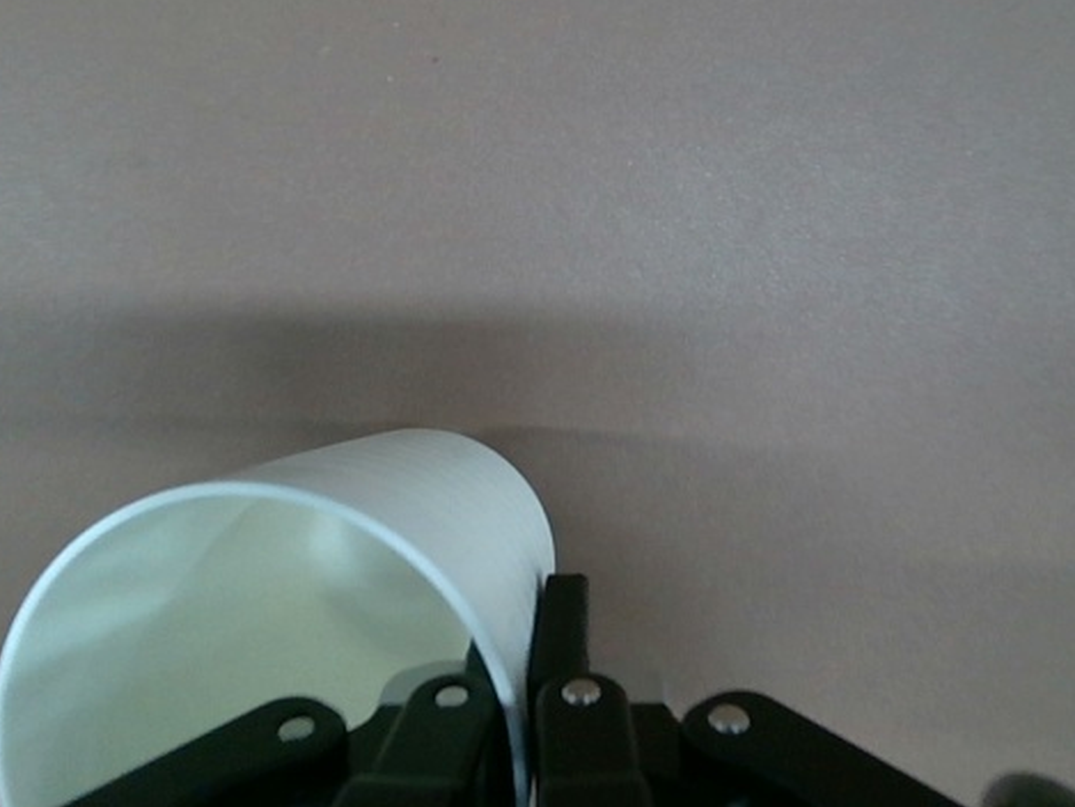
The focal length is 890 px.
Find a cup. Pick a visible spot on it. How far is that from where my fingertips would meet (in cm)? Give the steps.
Where the fingertips would meet: pixel (536, 620), depth ~ 16.4 cm
Cup: pixel (331, 569), depth ~ 19.7 cm
Ahead = object depth - fingertip depth = 19.7 - 16.4 = 3.3 cm
Right of the fingertips ~ -4.8 cm
Down from the fingertips ~ 0.1 cm
Distance = sqrt(ahead**2 + right**2 + down**2) = sqrt(3.3**2 + (-4.8)**2 + 0.1**2) = 5.8 cm
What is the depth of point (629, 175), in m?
0.21
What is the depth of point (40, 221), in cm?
21.0
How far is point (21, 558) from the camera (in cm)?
21.0
